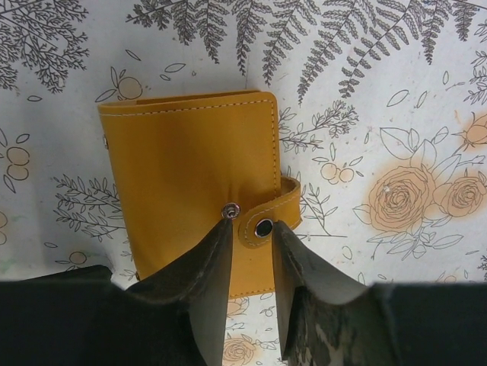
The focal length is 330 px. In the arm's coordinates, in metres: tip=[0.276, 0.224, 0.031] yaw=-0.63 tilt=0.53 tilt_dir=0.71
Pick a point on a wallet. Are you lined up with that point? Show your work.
Wallet: pixel (192, 144)
Going straight down, the gripper lands at: (250, 223)
Gap right in the image: about -0.023 m
Gap up in the image: about 0.037 m
Image right, in the arm's axes = (cos(yaw), sin(yaw)) = (cos(-0.63), sin(-0.63)) = (0.808, -0.589)
Image up, in the arm's axes = (-sin(yaw), cos(yaw)) = (0.589, 0.808)
Move = gap right * image right + gap up * image up = -0.023 * (0.808, -0.589) + 0.037 * (0.589, 0.808) = (0.003, 0.043) m
New position = tip + move = (0.276, 0.224) + (0.003, 0.043) = (0.279, 0.267) m
Distance to move = sqrt(0.003^2 + 0.043^2) = 0.043 m
Lined up (within 0.02 m)? 0.043 >= 0.02, so no
